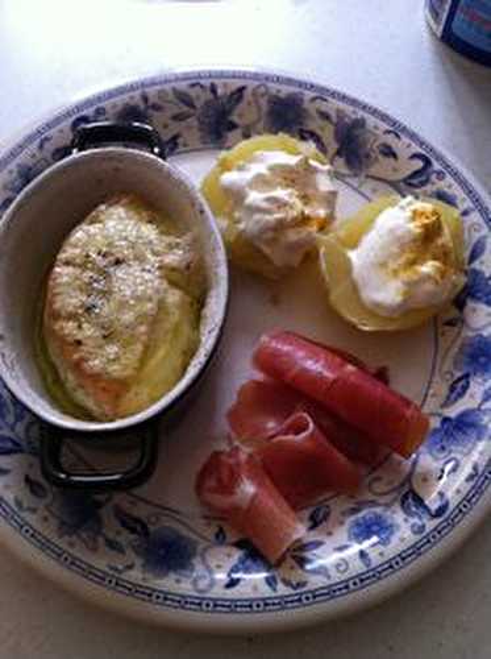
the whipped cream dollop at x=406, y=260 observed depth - 58.6 centimetres.
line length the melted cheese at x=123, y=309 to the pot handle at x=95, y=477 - 8.5 centimetres.
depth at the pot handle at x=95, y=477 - 52.2 centimetres.
